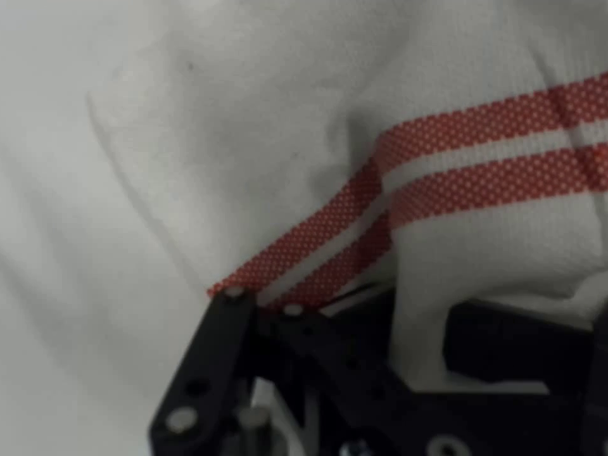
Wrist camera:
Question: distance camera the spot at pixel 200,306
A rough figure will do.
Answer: 17 cm.

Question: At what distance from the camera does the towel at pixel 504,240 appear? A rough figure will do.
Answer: 12 cm.

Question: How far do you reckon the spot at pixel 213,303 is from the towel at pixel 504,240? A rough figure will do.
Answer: 8 cm.

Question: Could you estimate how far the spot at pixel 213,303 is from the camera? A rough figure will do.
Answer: 13 cm.

